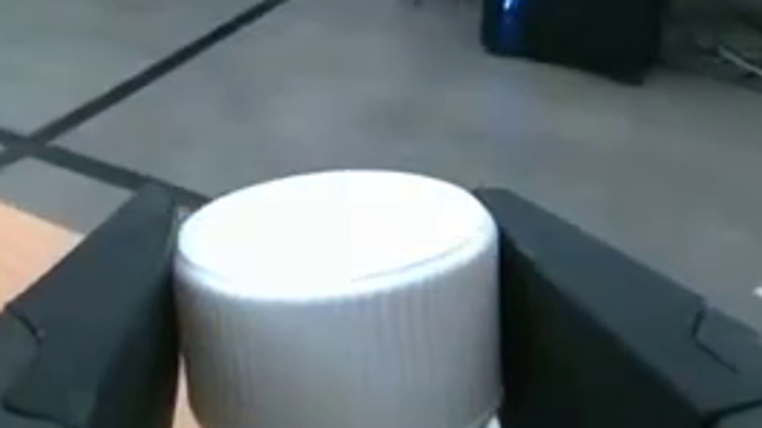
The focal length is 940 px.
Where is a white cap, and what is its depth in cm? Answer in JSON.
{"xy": [340, 308], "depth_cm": 7.8}
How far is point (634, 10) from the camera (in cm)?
211.4
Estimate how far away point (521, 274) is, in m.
0.09
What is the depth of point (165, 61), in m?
2.31
